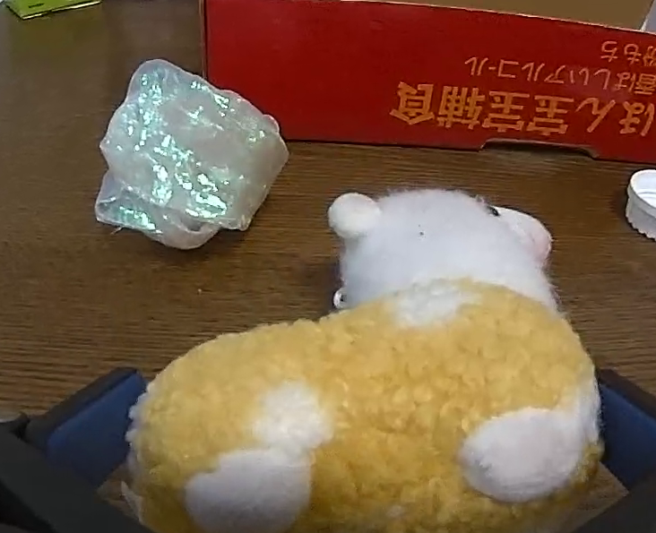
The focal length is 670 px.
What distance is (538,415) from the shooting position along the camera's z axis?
109 millimetres

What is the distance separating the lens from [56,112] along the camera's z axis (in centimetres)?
33.7

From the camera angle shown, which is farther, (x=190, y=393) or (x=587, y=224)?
(x=587, y=224)

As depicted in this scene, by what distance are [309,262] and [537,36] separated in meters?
0.144

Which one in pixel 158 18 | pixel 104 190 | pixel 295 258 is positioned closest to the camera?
pixel 104 190

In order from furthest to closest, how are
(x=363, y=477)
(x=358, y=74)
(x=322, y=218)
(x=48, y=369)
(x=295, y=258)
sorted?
(x=358, y=74)
(x=322, y=218)
(x=295, y=258)
(x=48, y=369)
(x=363, y=477)

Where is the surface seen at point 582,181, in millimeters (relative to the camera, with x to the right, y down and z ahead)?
(120, -39, 298)

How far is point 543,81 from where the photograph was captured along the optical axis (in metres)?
0.288

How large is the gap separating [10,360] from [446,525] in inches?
5.85

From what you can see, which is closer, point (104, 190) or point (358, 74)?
point (104, 190)

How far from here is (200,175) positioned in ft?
0.679

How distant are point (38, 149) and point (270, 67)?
12.2cm

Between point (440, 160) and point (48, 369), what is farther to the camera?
point (440, 160)

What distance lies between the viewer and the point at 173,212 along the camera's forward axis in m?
0.209

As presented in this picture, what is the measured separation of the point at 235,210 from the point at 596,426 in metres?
0.132

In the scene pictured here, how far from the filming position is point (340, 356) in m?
0.123

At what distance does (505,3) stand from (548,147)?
0.709ft

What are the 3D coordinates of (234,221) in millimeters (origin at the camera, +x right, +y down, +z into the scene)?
(-30, -14, 212)

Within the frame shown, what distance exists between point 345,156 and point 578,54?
0.387ft

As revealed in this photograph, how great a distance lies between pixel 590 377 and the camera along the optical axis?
120 millimetres

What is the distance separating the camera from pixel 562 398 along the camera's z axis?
112mm

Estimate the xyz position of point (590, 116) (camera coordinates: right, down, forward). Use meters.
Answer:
(0.126, -0.071, 0.299)

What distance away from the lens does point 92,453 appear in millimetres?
113
